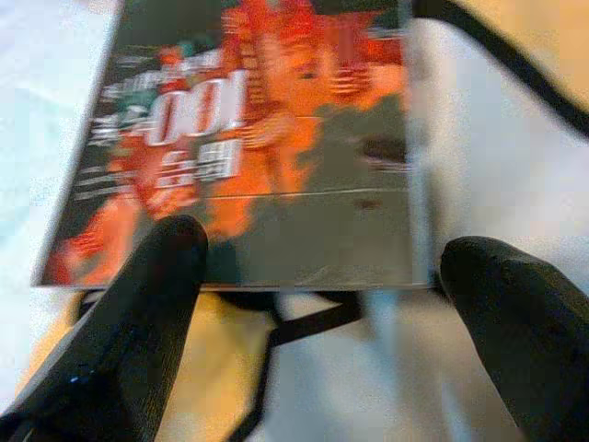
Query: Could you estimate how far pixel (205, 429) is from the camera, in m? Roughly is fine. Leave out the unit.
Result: 0.11
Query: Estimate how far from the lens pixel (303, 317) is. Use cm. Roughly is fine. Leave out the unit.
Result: 11
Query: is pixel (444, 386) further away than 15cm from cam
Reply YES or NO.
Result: NO.
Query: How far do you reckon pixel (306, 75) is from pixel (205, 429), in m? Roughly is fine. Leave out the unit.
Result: 0.11
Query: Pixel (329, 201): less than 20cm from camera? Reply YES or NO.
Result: YES.
